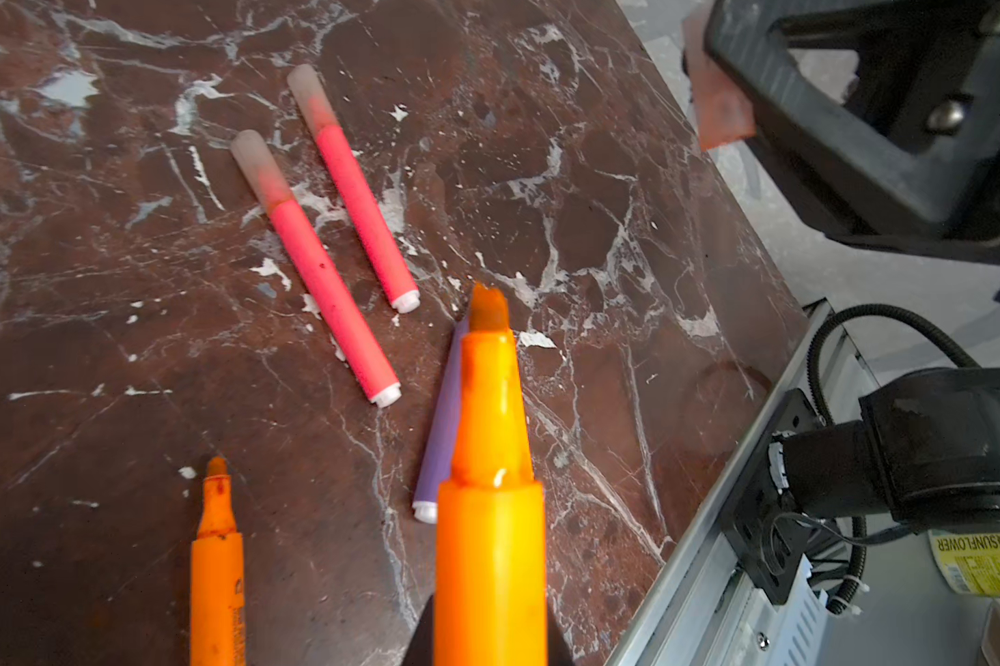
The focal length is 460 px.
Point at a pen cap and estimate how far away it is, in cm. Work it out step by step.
Location: (304, 79)
Endpoints: (297, 67), (325, 127)
Span in the image = √((325 − 297)² + (127 − 67)²) = 66 px
Actual span ≈ 3.5 cm
Depth = focal length × actual span ÷ span in the image = 460 × 3.5 ÷ 66 = 24.4 cm
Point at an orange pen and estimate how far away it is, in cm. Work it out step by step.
Location: (490, 579)
Endpoints: (437, 527), (544, 526)
Span in the image = √((544 − 437)² + (527 − 526)²) = 107 px
Actual span ≈ 1.4 cm
Depth = focal length × actual span ÷ span in the image = 460 × 1.4 ÷ 107 = 6.0 cm
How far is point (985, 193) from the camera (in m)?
0.113
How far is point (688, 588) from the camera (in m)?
0.285
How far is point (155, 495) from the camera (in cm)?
16.0
